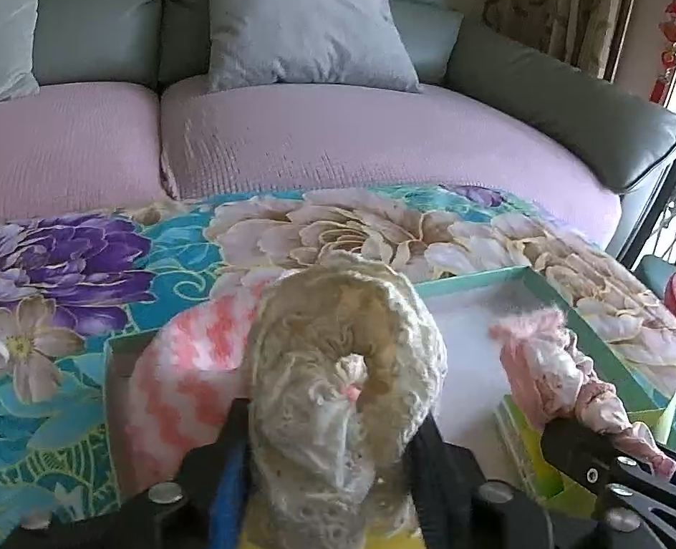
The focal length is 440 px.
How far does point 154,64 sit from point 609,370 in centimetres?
93.8

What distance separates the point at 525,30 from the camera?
1.274m

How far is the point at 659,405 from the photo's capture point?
9.57 inches

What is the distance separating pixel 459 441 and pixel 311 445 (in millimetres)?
149

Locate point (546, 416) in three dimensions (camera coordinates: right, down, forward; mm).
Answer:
(83, 55, 153)

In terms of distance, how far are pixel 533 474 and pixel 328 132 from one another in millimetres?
487

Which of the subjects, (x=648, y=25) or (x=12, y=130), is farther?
(x=648, y=25)

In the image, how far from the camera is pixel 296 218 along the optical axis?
0.372 m

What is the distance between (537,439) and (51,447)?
0.245 m

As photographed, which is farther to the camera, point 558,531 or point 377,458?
point 377,458

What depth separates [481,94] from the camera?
3.215 ft

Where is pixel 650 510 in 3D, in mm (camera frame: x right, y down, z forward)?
(80, 58, 78)

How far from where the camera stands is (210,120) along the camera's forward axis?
568 mm

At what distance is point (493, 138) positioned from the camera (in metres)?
0.670

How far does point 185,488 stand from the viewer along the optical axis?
7.6cm

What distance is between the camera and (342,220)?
382 mm

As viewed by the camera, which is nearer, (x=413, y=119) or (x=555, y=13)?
(x=413, y=119)

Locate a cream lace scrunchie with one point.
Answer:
[341,378]
